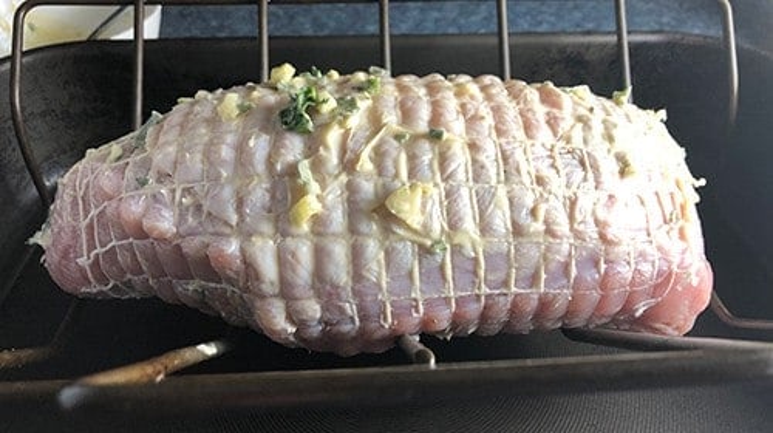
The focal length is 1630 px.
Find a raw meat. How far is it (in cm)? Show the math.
Pixel: (388, 209)
Endpoints: (54, 204), (694, 214)
Size in the image = √((694 − 54)² + (214 − 204)²) = 640 px
True size ≈ 26.2 cm
Distance = focal length × true size / size in the image = 1630 × 26.2 / 640 = 66.7 cm
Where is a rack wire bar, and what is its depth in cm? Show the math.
Pixel: (146, 370)
Endpoints: (59, 396), (231, 344)
Size in the image = √((231 − 59)² + (396 − 344)²) = 180 px
True size ≈ 6.6 cm
Distance = focal length × true size / size in the image = 1630 × 6.6 / 180 = 59.8 cm
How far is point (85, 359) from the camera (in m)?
0.75
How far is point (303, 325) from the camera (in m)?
0.67
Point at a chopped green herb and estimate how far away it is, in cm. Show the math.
Pixel: (299, 110)
Endpoints: (291, 130), (311, 87)
Size in the image = √((311 − 291)² + (130 − 87)²) = 47 px
True size ≈ 1.9 cm
Distance = focal length × true size / size in the image = 1630 × 1.9 / 47 = 65.9 cm
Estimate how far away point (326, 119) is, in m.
0.67
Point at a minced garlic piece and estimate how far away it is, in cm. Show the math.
Pixel: (410, 203)
Endpoints: (402, 220), (418, 183)
Size in the image = √((418 − 402)² + (220 − 183)²) = 40 px
True size ≈ 1.6 cm
Distance = focal length × true size / size in the image = 1630 × 1.6 / 40 = 65.2 cm
